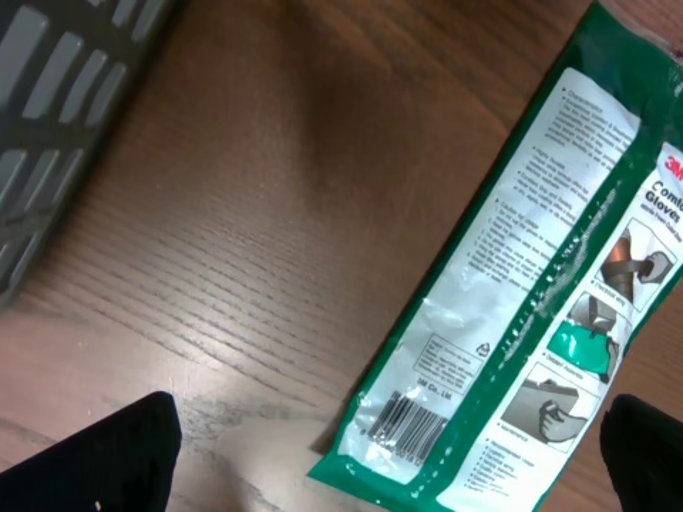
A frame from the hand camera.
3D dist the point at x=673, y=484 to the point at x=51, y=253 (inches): 10.3
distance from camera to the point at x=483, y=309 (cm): 24.6
